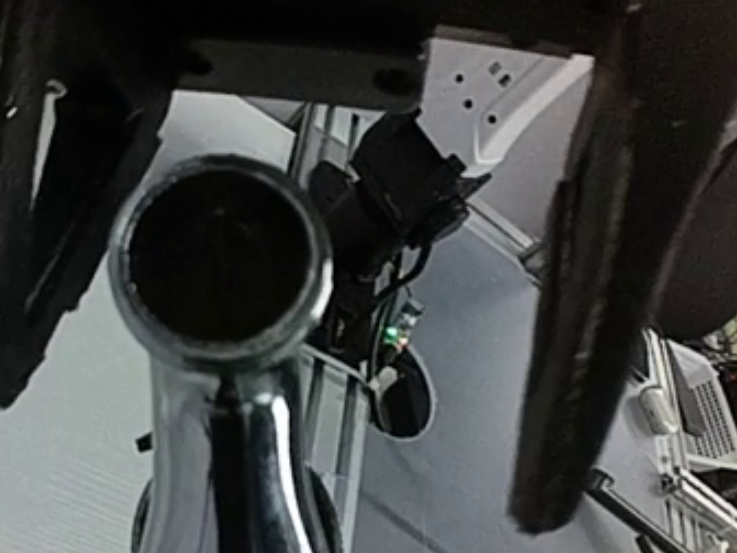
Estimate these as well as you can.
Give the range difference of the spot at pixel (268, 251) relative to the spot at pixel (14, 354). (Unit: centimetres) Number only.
-3.2
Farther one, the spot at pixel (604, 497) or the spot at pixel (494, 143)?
spot at pixel (604, 497)
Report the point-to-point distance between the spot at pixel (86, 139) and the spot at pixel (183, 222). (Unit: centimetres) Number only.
7.2
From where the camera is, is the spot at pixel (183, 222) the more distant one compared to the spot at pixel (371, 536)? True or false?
False
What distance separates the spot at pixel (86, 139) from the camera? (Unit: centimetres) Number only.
12.7
